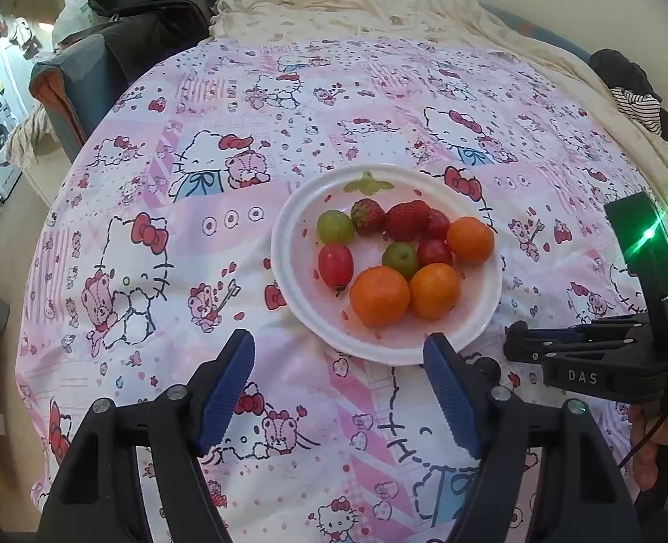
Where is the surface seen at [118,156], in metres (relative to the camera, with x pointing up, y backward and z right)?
(0.135, -0.249, -0.260)

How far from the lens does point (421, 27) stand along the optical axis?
2.464ft

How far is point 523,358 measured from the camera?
0.18 meters

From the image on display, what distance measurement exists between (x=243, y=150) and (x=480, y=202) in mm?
266

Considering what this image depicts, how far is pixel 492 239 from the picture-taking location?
217mm

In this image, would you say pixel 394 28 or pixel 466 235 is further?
pixel 394 28

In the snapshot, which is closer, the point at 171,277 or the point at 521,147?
the point at 171,277

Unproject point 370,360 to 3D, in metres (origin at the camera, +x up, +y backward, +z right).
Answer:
(-0.057, -0.176, 0.023)

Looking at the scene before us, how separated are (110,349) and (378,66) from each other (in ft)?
1.92

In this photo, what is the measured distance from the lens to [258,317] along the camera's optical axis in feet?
0.67

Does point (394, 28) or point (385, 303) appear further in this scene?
point (394, 28)

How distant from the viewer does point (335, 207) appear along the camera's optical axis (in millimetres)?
266

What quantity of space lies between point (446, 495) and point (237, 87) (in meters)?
0.55

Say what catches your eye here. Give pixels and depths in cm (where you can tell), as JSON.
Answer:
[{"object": "white plate", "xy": [299, 224], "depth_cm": 24.3}, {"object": "cream blanket", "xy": [383, 15]}, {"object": "chair", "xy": [119, 34]}]

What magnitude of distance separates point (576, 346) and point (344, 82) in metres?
0.47

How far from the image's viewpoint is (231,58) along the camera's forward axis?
46.0 cm

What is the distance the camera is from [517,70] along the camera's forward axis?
55.6cm

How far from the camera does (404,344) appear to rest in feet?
0.65
